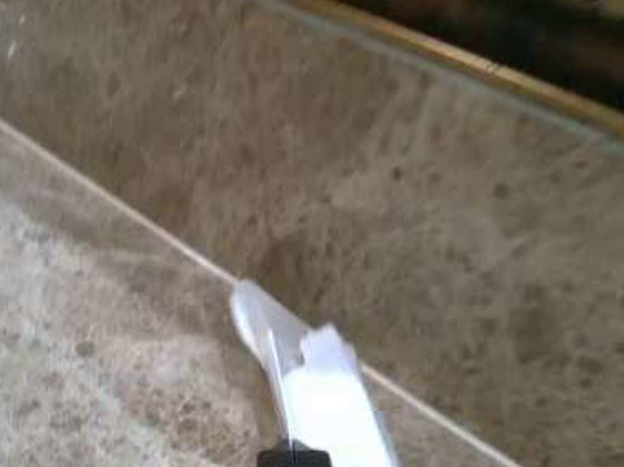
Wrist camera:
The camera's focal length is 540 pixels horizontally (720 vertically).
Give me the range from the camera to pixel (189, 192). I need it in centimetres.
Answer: 32.5 centimeters
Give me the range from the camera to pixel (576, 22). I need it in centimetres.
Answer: 21.3 centimeters
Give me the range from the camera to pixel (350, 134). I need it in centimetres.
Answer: 27.0 centimeters
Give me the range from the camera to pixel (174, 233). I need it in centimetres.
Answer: 33.8 centimeters
